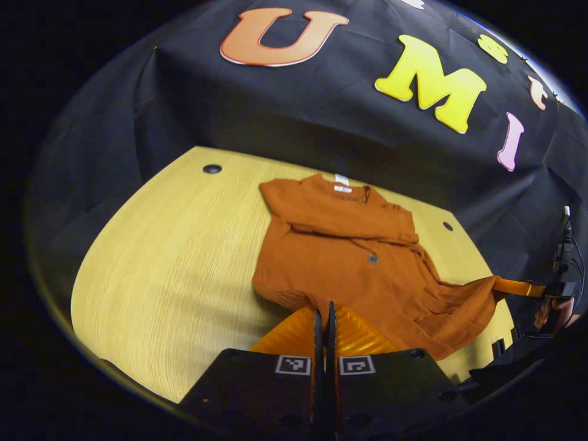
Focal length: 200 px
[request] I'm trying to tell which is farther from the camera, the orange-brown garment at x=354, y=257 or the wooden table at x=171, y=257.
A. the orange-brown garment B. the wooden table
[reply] A. the orange-brown garment
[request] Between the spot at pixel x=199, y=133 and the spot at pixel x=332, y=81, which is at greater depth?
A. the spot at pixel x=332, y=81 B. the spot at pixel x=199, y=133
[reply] B. the spot at pixel x=199, y=133
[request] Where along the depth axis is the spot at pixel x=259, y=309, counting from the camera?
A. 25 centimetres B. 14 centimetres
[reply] A. 25 centimetres
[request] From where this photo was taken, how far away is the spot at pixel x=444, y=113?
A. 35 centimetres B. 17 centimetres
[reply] A. 35 centimetres
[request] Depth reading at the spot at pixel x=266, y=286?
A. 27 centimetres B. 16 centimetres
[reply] A. 27 centimetres
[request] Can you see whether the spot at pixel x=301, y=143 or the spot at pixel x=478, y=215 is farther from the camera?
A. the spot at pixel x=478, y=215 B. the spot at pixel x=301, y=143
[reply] A. the spot at pixel x=478, y=215
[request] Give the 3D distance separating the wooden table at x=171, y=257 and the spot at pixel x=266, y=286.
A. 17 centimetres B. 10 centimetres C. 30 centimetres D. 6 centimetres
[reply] A. 17 centimetres
